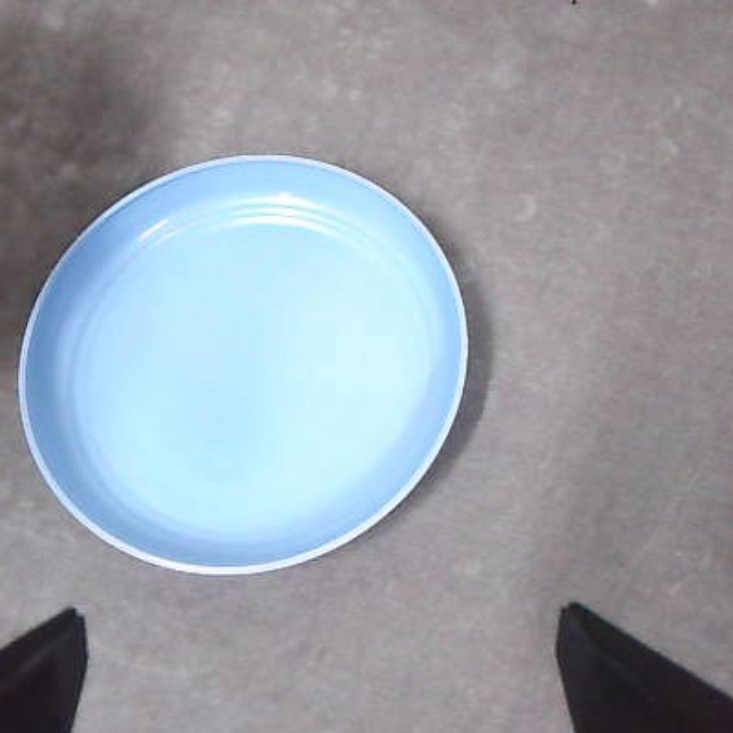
1. For my lab report, what is the width of the blue plate (cm)?
Roughly 19.5 cm.
2. how far away is the blue plate from the camera in this shot
(in cm)
Roughly 38.0 cm.
